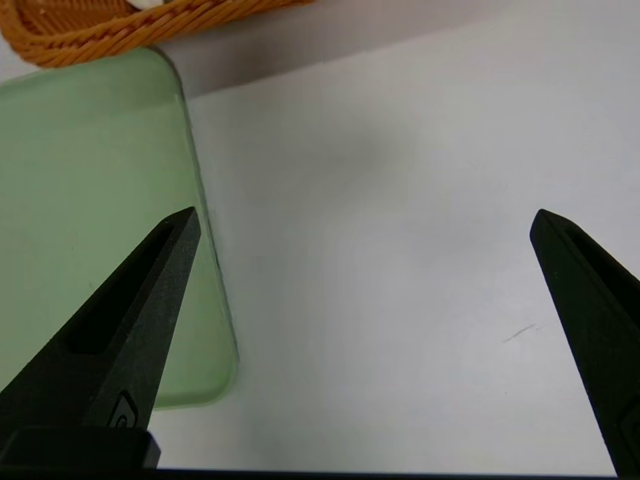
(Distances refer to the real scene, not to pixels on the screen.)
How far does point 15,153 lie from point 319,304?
0.27 metres

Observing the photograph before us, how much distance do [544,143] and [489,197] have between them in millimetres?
46

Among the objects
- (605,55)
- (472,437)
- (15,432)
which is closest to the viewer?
(15,432)

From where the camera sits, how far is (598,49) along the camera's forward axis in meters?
0.26

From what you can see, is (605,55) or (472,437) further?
(472,437)

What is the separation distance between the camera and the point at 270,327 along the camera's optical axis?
320 mm

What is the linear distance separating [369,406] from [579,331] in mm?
241

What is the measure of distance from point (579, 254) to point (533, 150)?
203 millimetres

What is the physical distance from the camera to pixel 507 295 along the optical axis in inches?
11.20

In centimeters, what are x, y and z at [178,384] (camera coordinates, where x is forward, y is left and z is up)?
(33.9, 11.1, -11.3)

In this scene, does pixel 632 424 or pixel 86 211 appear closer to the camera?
pixel 632 424

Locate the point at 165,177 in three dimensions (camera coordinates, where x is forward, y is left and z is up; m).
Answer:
(0.323, 0.114, 0.046)

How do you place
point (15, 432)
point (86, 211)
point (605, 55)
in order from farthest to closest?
point (86, 211)
point (605, 55)
point (15, 432)

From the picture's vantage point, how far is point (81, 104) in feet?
1.08

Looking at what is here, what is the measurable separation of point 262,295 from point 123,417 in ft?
0.80

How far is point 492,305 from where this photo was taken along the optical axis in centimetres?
28.7

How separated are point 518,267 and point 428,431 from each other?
0.433 ft

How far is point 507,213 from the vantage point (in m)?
0.28

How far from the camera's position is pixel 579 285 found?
3.64 inches

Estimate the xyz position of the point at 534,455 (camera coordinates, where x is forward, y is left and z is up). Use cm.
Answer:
(29.2, -14.7, -14.8)

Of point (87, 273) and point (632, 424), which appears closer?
point (632, 424)

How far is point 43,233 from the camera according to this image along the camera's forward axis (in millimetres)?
348

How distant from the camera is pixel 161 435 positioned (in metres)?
0.35
